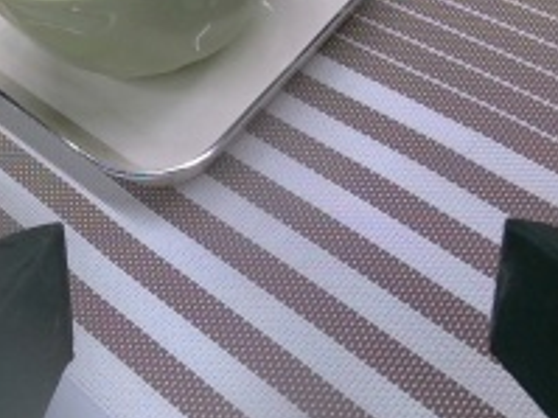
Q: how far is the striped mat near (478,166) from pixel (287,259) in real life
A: 72 mm
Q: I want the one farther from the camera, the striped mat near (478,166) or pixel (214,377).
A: The striped mat near (478,166)
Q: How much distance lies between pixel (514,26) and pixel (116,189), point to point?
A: 163 mm
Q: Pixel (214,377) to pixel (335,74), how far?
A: 122 mm
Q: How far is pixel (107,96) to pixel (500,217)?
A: 149 mm
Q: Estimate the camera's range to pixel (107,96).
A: 234 mm
